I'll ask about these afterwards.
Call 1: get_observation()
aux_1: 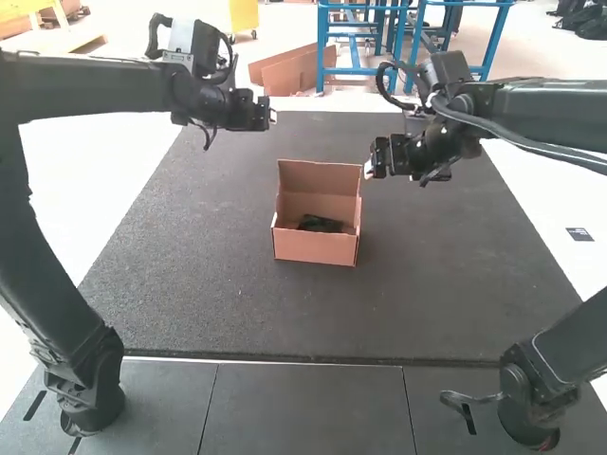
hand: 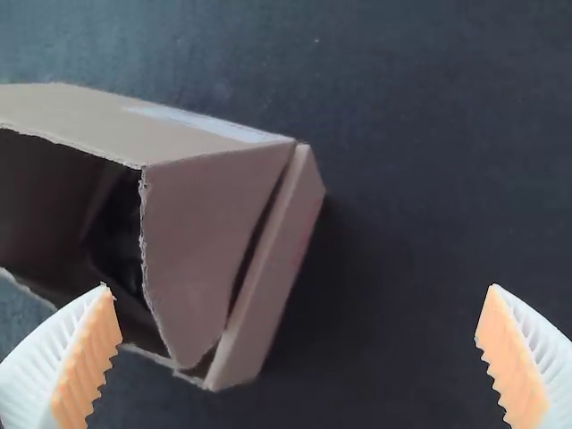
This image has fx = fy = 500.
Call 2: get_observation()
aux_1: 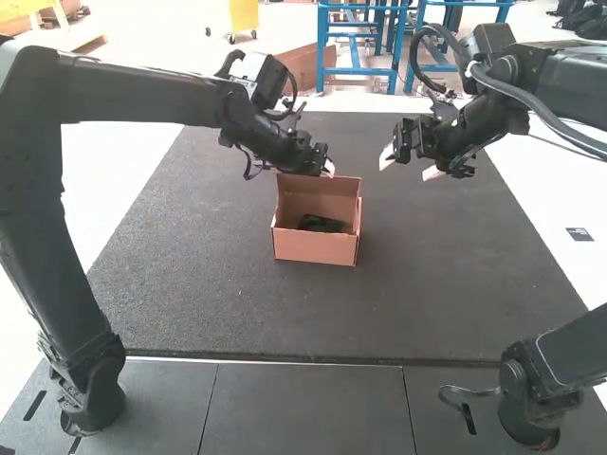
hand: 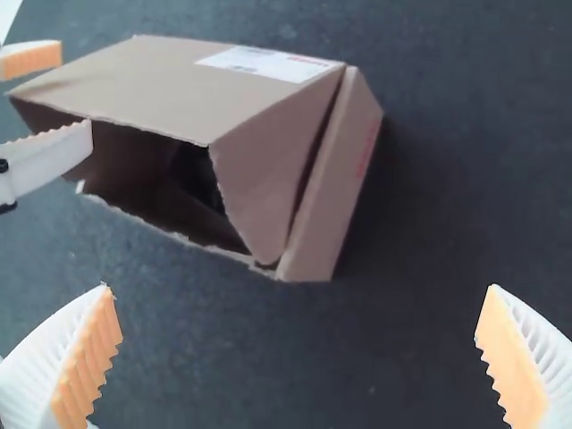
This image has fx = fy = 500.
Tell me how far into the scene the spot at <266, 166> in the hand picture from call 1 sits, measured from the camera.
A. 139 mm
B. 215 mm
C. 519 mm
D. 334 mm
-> B. 215 mm
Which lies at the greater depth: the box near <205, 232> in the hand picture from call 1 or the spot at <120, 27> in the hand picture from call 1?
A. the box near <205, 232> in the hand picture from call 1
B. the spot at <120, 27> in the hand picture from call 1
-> B. the spot at <120, 27> in the hand picture from call 1
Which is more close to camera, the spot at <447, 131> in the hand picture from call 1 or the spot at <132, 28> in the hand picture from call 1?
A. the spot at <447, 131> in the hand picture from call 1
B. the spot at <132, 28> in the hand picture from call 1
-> A. the spot at <447, 131> in the hand picture from call 1
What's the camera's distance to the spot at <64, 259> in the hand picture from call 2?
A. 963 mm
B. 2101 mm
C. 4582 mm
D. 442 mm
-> D. 442 mm
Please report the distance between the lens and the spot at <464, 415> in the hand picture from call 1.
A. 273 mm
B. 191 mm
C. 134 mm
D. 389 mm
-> A. 273 mm
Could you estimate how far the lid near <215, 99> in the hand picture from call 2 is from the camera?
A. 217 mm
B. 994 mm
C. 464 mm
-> A. 217 mm
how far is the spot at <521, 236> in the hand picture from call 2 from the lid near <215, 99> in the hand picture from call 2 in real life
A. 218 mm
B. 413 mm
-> A. 218 mm
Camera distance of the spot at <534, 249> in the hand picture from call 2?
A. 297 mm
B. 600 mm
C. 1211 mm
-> A. 297 mm
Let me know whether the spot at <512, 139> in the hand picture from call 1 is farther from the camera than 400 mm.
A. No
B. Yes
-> A. No
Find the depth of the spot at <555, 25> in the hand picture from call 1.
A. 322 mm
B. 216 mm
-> A. 322 mm
